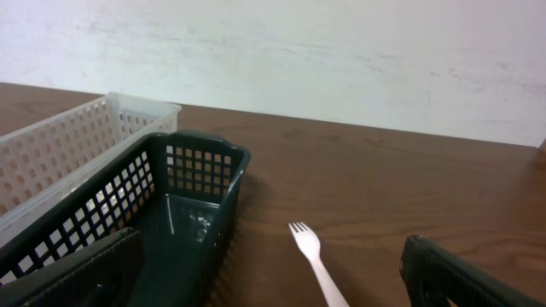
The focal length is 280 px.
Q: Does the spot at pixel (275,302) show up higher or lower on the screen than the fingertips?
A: Lower.
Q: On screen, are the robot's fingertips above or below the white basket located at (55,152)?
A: Below.
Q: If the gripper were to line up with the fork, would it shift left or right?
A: Right.
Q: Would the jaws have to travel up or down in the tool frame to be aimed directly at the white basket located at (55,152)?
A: Down.
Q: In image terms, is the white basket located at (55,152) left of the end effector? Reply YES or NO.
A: YES.
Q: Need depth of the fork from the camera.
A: 0.306 meters.
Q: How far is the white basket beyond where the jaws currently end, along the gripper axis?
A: 0.234 meters.
